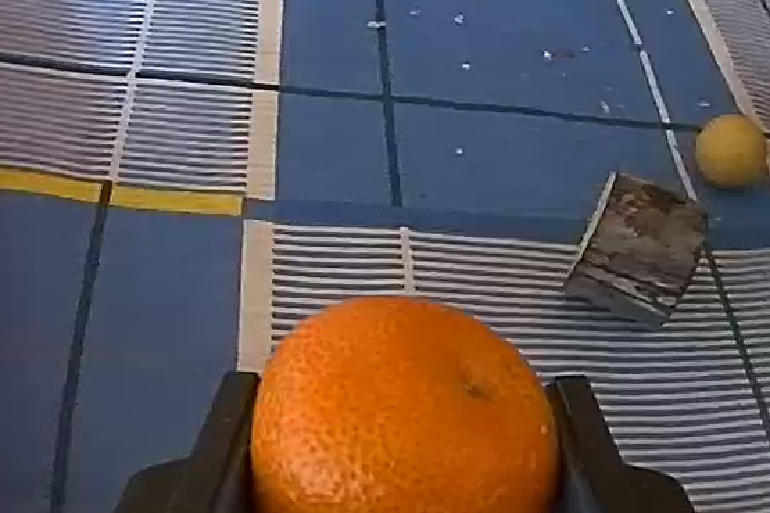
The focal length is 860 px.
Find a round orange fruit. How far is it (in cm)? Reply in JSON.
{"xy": [405, 451], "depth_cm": 9.1}
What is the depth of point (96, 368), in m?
0.181
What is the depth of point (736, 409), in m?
0.206
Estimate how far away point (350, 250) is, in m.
0.218
